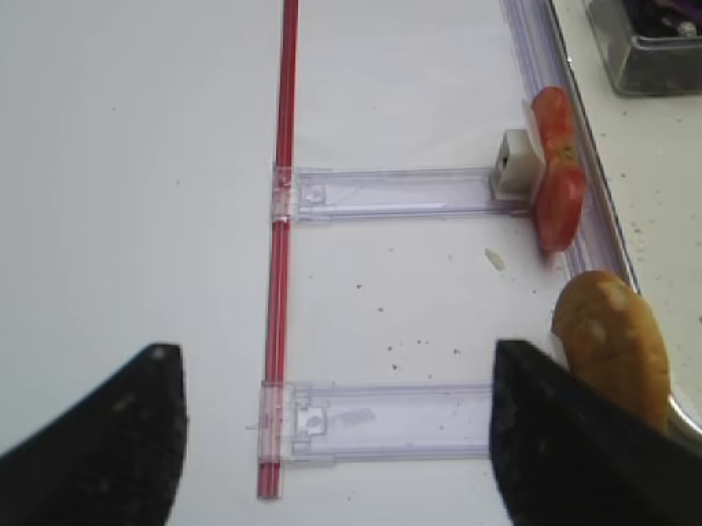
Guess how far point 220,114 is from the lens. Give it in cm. Roughly 40.2 centimeters from the viewpoint.
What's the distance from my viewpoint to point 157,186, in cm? 37.6 centimeters or so.
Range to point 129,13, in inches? 17.5 inches or so.
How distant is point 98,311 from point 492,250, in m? Straight line: 0.206 meters.
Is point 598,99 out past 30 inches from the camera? No.
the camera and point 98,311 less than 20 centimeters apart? No.
